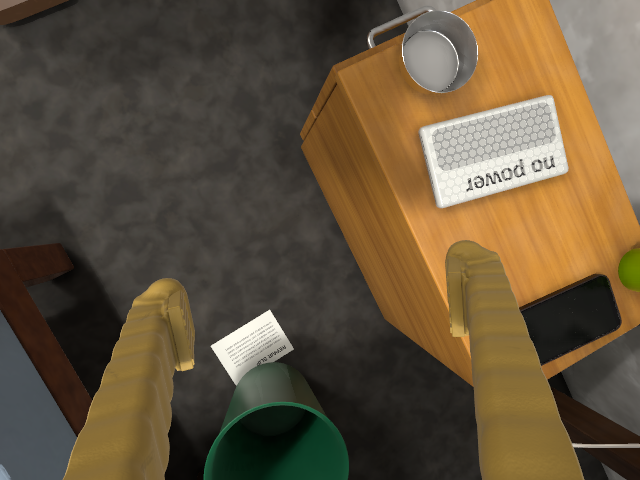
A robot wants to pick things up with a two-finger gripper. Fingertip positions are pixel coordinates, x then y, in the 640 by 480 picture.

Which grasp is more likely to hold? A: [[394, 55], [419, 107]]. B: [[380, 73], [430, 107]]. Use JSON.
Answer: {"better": "A", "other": "slips"}

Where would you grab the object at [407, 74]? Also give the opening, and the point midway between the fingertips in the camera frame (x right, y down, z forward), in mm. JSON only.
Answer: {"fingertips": [[399, 94], [418, 75]], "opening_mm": 31, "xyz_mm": [99, -173, 457]}

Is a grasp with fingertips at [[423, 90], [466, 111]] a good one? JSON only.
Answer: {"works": false, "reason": "off_balance"}

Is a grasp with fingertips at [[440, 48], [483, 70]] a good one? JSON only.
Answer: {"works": true}

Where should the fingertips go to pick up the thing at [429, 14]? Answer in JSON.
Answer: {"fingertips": [[438, 50], [476, 29]]}

